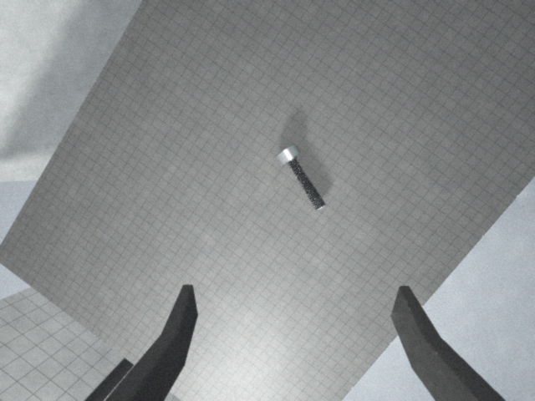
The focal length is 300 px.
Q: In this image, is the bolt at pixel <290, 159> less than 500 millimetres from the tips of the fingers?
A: Yes
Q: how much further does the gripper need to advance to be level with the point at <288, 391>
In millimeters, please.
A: 144 millimetres
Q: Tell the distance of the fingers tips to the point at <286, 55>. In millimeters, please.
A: 340 millimetres
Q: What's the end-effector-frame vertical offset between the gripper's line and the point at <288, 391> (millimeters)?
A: Down by 341 millimetres
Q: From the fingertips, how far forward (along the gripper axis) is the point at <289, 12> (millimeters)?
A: 352 millimetres
